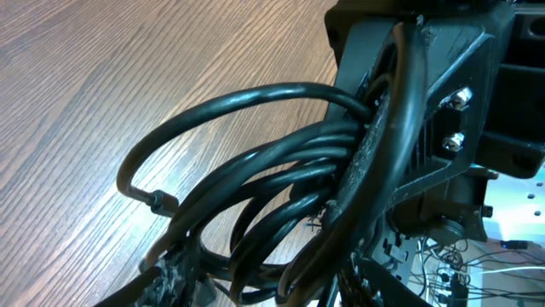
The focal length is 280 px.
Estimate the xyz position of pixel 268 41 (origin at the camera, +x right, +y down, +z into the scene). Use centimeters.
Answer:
(-0.9, -20.4, 50.1)

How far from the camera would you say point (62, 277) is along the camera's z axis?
31.0 centimetres

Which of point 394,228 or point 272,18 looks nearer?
point 394,228

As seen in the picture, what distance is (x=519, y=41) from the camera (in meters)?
0.091

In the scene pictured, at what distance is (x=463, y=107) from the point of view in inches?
3.65

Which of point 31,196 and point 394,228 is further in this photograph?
point 394,228

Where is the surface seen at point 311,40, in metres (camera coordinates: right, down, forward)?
(0.073, -0.218, 0.533)

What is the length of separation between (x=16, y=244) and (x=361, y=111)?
1.311 ft

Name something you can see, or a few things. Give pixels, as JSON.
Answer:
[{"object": "cords", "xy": [256, 171]}]

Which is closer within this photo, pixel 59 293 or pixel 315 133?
pixel 315 133

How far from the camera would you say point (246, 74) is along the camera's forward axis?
0.466 meters

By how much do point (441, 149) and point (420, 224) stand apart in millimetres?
290

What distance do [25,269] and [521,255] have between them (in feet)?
6.094

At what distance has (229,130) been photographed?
42.6 centimetres

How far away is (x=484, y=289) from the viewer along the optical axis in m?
1.363

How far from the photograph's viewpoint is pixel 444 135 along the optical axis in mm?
105

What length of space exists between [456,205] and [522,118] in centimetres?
24.8

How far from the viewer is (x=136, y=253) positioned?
1.113 feet
